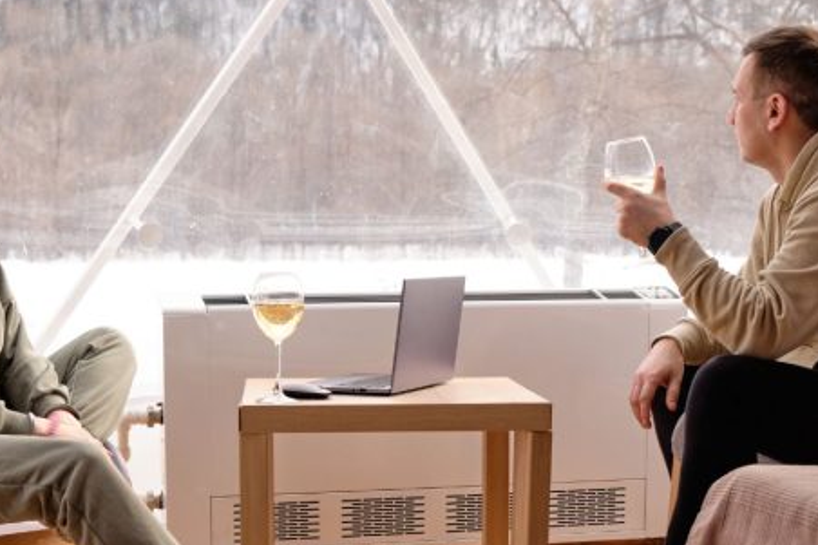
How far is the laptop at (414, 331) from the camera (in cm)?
335.4
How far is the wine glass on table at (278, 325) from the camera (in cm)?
327.1
